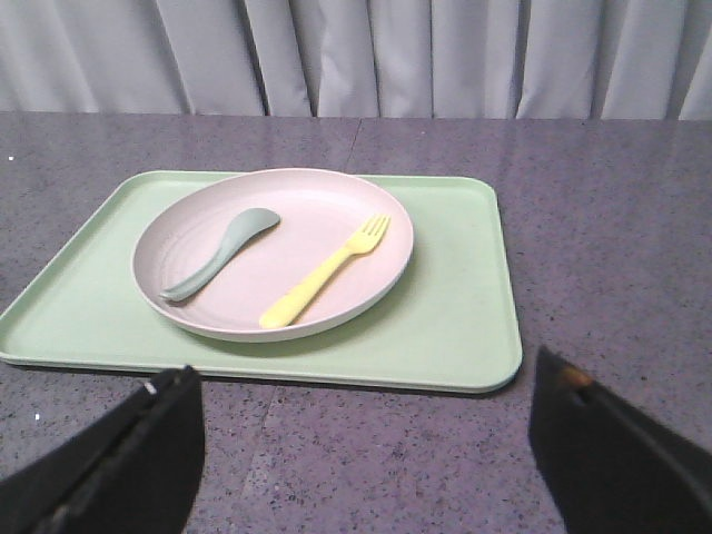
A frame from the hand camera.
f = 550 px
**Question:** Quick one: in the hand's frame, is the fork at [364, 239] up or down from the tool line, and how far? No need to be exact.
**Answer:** 8 centimeters down.

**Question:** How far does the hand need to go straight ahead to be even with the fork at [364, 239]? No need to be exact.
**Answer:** 35 centimeters.

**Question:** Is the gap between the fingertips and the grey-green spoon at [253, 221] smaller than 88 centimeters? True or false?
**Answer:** True.

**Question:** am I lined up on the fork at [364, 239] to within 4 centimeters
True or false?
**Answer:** False.

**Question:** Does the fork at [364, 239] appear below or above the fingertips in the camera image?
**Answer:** Above.

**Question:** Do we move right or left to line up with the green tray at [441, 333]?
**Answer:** Right.

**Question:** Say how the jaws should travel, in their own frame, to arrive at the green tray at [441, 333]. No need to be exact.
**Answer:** 6 centimeters right / 12 centimeters down / 25 centimeters forward.

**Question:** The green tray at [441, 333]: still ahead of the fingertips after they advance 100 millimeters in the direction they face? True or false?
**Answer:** True.

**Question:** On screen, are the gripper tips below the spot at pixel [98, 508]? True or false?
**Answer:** False.

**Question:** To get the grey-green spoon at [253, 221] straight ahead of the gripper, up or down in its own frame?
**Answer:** Down.

